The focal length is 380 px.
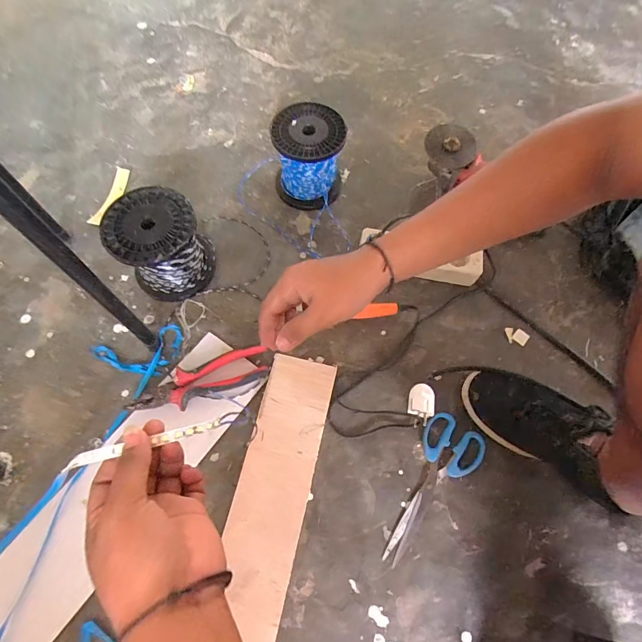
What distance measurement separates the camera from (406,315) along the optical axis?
0.60 metres

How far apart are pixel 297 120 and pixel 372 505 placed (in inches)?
23.07

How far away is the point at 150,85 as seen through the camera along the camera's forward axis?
0.79 meters

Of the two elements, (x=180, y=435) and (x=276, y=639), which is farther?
(x=276, y=639)

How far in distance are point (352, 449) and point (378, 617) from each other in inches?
7.66

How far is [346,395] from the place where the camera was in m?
0.55

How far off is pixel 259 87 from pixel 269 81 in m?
0.03

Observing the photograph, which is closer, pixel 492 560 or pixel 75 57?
pixel 492 560

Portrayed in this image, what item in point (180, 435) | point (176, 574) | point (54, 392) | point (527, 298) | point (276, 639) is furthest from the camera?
point (527, 298)

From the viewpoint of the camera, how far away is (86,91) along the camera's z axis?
2.580 feet

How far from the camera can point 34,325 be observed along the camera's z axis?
0.59 meters

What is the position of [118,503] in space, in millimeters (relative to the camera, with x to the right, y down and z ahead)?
(-121, 109, 224)

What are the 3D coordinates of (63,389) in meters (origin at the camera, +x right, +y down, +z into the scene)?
(-0.377, 0.100, 0.549)

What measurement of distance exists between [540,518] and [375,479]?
0.23 meters

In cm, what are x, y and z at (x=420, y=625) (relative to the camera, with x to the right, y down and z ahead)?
(12.1, 37.0, 45.5)

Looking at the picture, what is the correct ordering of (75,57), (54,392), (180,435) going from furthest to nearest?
(75,57), (54,392), (180,435)

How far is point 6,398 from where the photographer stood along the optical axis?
545 millimetres

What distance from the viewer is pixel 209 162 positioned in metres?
0.72

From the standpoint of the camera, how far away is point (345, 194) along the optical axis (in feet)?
2.33

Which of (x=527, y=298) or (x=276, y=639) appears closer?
(x=276, y=639)

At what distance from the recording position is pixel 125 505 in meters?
0.22

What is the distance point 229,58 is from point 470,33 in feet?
1.92

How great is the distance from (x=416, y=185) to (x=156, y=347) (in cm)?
54.9
